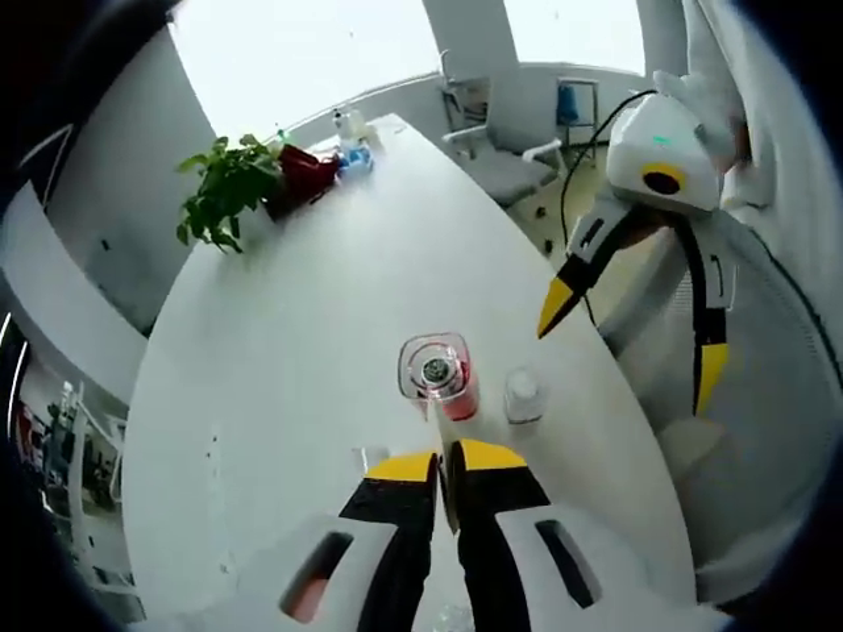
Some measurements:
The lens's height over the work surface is 29.2 centimeters.
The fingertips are 16.7 centimeters off the work surface.
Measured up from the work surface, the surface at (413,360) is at 16.5 centimeters.
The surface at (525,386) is 11.9 centimeters above the work surface.
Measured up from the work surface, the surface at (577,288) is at 13.8 centimeters.
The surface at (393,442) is 0.0 centimeters above the work surface.
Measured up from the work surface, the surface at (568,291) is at 13.6 centimeters.
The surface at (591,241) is 16.4 centimeters above the work surface.
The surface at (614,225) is 17.7 centimeters above the work surface.
